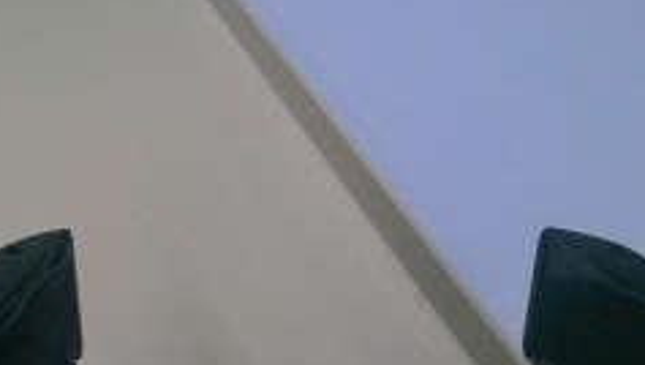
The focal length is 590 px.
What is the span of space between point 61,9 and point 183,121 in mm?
89

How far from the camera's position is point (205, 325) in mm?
185

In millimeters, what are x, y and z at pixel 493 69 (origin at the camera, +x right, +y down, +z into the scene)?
(75, -50, 279)

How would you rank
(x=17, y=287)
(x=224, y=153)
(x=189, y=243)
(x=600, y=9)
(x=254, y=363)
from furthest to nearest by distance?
(x=600, y=9) > (x=224, y=153) > (x=189, y=243) > (x=254, y=363) > (x=17, y=287)

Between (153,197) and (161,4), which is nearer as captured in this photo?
(153,197)

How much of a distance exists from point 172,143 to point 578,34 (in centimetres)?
20.1

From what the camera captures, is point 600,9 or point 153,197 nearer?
point 153,197

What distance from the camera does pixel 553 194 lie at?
0.240 meters

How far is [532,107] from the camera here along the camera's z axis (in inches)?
10.54

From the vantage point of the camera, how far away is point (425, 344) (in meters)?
0.192

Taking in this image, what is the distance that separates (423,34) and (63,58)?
0.533 ft

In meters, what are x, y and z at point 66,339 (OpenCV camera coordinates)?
(-0.037, 0.023, 0.081)

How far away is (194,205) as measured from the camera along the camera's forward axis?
211mm

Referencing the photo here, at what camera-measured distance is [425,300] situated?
201mm

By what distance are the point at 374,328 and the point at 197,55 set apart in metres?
0.140

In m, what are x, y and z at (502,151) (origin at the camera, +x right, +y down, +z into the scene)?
(0.071, -0.012, 0.250)

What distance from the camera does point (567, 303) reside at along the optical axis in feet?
0.287

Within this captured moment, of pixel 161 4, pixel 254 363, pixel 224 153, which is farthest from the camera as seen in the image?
pixel 161 4

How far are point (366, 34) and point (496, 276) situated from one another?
129 mm

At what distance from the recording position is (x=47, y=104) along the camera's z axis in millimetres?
229

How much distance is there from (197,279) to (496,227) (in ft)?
0.367

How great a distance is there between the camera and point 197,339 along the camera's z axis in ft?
0.596

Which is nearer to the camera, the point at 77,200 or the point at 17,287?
the point at 17,287
